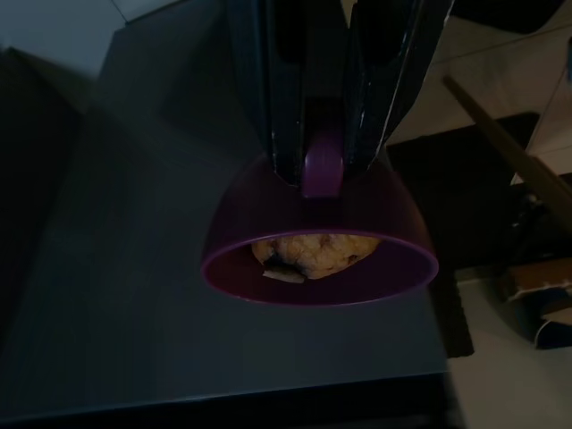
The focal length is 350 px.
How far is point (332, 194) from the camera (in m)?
0.099
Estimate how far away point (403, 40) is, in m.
0.066
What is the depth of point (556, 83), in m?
1.082
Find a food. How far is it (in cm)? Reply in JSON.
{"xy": [292, 258], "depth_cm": 16.1}
